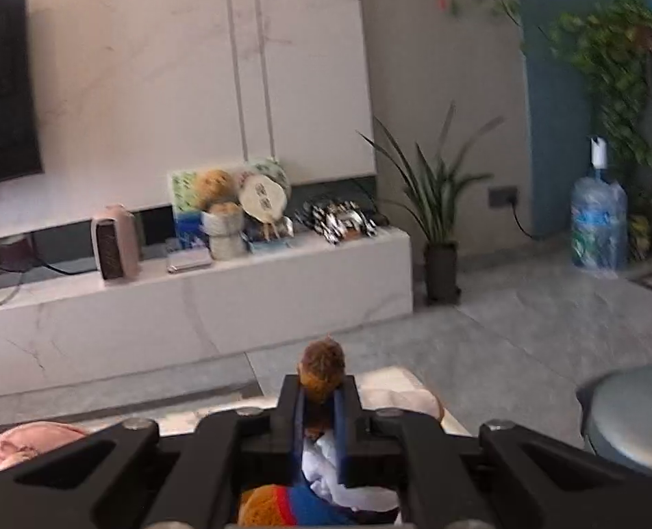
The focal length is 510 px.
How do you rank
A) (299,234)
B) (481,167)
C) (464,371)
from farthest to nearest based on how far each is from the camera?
1. (481,167)
2. (299,234)
3. (464,371)

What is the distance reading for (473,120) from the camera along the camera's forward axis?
204.6 centimetres

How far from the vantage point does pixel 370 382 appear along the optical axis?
666 mm

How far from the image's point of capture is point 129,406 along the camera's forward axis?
1.406 m

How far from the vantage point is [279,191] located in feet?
5.810

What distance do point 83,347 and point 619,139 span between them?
7.801 feet

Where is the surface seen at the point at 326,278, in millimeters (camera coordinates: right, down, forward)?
(1, 48, 1714)

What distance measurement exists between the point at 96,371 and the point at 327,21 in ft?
4.834

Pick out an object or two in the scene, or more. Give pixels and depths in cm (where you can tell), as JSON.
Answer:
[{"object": "white TV bench", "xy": [124, 311], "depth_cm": 152.4}, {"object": "water bottle", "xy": [596, 229]}, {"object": "brown plush bear", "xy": [322, 365], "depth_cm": 11.6}, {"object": "potted plant", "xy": [439, 242], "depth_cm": 188.9}]

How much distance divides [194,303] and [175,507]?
62.32 inches

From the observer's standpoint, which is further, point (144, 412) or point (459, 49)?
point (459, 49)

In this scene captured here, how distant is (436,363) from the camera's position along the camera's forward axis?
151.2 cm

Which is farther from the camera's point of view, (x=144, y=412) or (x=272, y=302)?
(x=272, y=302)

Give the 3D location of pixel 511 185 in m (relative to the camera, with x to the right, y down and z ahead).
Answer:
(0.839, -0.356, 2.196)

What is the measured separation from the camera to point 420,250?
202.1 centimetres

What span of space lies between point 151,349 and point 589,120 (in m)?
2.197

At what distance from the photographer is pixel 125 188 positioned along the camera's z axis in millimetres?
1685

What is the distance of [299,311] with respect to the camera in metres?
1.713
